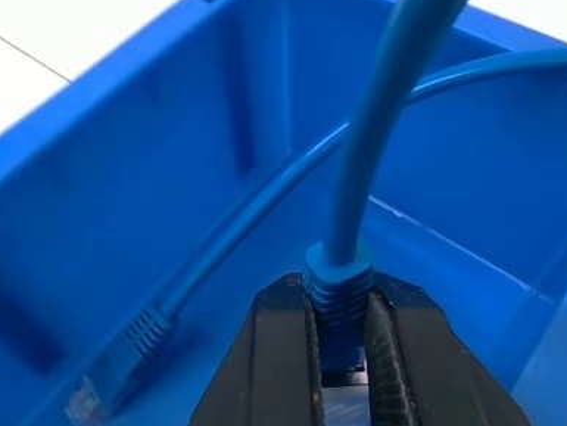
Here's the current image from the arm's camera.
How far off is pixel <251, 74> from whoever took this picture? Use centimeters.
Roughly 17.4 cm from the viewpoint.
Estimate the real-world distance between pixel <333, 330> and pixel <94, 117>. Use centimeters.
They're about 7.6 cm apart.
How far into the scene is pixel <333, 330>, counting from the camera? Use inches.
3.6 in from the camera.
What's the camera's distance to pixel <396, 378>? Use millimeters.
The camera is 70 mm from pixel <396, 378>.
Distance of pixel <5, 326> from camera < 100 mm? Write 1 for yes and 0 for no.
0
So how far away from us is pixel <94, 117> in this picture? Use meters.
0.132 m, roughly.
